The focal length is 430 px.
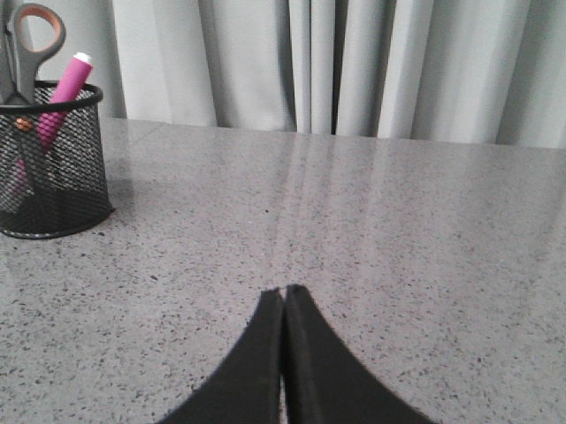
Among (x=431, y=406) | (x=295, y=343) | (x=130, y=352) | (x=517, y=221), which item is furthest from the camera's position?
(x=517, y=221)

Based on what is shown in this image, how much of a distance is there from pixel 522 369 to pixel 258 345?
189 mm

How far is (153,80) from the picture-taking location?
59.6 cm

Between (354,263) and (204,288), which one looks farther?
(354,263)

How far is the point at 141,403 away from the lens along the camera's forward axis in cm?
18.9

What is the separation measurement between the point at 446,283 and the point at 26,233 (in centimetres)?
28.7

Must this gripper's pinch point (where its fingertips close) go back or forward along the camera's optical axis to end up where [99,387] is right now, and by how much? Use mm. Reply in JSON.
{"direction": "forward", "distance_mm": 78}

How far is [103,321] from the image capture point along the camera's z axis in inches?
9.20

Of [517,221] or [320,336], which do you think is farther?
[517,221]

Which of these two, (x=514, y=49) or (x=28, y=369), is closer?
(x=28, y=369)

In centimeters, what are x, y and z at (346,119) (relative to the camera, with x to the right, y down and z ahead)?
(8.5, -11.9, 61.6)

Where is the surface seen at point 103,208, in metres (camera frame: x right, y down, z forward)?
(-0.144, 0.005, 0.343)

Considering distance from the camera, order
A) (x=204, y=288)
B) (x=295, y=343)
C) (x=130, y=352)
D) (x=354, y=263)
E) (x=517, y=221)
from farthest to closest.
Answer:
(x=517, y=221), (x=354, y=263), (x=204, y=288), (x=130, y=352), (x=295, y=343)

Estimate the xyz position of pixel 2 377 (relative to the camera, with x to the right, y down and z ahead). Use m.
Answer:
(-0.129, 0.079, 0.198)

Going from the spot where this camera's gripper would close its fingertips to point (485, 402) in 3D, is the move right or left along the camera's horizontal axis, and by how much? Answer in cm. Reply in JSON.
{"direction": "right", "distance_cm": 8.9}

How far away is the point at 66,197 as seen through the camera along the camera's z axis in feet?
1.010

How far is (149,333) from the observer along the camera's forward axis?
0.745 ft

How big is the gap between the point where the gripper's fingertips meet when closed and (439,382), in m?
0.127

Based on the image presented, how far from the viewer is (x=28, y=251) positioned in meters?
0.293

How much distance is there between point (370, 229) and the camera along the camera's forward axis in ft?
1.136

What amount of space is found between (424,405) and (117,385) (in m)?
0.138

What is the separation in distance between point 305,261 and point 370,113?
0.379 metres

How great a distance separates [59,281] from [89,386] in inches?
3.59

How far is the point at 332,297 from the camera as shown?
26.2 centimetres

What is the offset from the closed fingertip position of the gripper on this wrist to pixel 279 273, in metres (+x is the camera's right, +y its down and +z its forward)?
(-0.005, 0.014, 0.166)

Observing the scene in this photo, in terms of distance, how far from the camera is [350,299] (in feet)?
0.859

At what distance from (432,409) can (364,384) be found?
14.7cm
